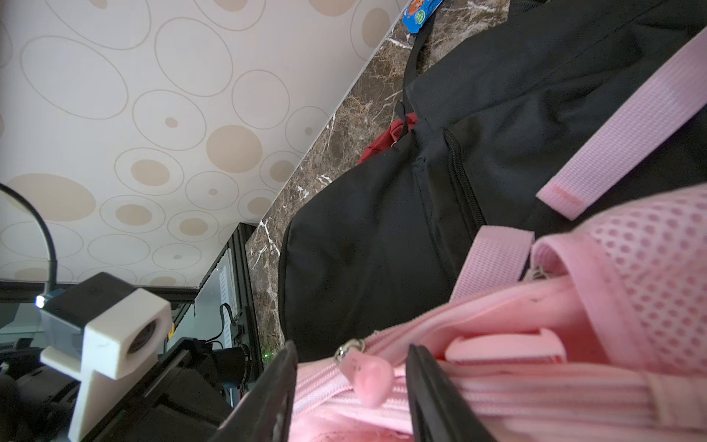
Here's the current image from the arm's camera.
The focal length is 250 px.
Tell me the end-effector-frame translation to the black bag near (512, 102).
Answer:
right by 0.120 m, up by 0.078 m and forward by 0.144 m
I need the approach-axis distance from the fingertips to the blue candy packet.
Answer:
0.385 m
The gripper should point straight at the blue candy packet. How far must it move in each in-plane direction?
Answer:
right by 0.083 m and up by 0.169 m
